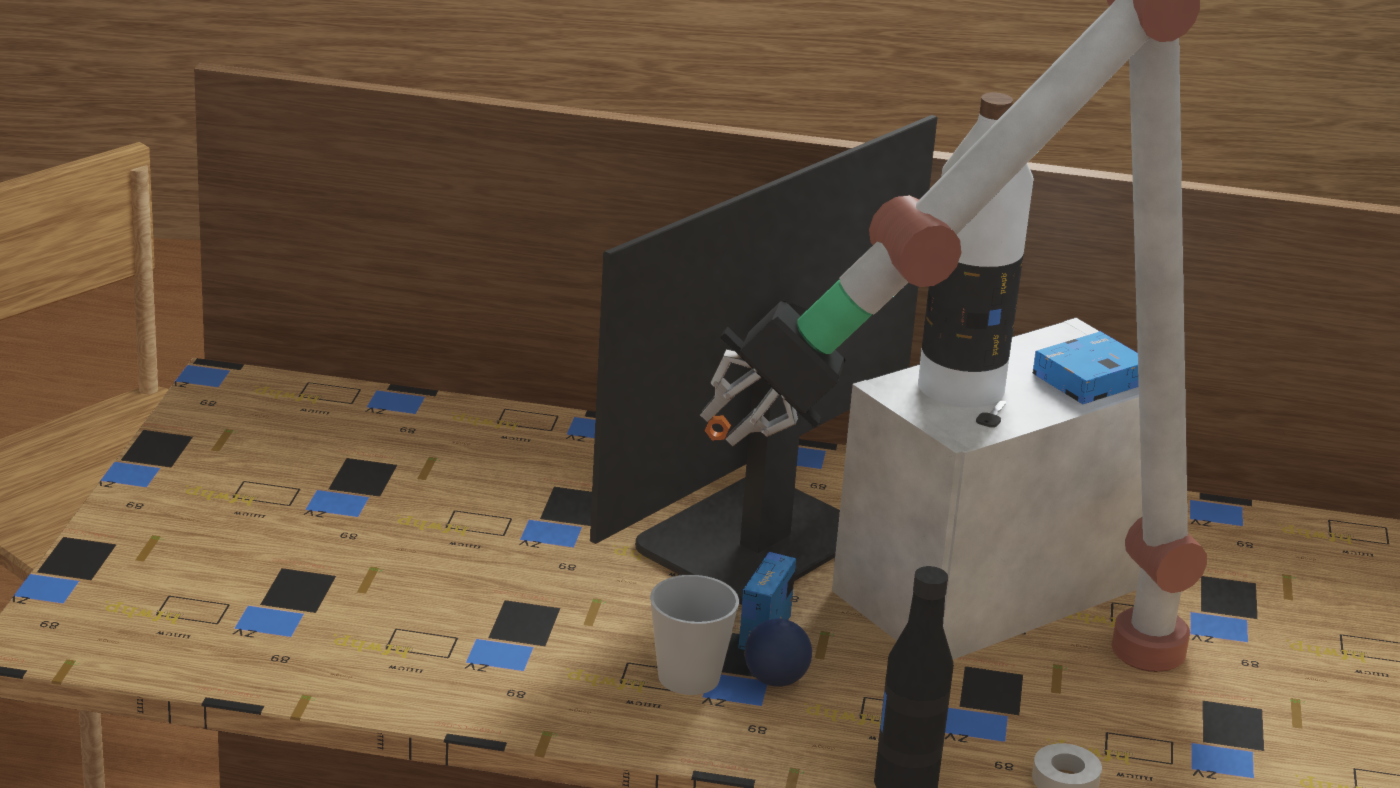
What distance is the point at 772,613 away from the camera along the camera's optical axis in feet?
8.362

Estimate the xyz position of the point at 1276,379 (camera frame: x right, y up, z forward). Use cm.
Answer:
(65.6, 1.6, 290.2)

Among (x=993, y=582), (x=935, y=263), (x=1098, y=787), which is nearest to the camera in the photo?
(x=935, y=263)

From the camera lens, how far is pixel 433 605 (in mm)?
2606

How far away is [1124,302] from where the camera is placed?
9.477 feet

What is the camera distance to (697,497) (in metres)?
2.828

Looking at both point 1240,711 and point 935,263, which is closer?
point 935,263

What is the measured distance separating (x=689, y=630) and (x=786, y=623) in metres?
0.108

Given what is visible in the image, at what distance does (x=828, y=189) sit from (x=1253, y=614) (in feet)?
2.085

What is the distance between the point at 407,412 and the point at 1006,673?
0.802 m

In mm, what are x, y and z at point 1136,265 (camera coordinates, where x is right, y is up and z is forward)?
(406, 119, 2370)

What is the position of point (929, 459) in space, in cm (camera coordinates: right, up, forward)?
(22.4, -6.4, 248.4)

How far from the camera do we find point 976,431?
248.9cm

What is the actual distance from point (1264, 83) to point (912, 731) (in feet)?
10.468

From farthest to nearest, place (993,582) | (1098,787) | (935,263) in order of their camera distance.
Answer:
(993,582)
(1098,787)
(935,263)

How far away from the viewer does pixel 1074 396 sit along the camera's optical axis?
8.389 ft

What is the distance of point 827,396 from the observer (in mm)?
2758

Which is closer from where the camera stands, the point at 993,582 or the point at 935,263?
the point at 935,263

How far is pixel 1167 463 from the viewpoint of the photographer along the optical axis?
2.468m

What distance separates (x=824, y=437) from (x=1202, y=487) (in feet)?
1.464

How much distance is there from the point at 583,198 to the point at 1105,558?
0.740 meters

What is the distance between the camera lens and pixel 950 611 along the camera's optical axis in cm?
254.1

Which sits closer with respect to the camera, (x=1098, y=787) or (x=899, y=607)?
(x=1098, y=787)
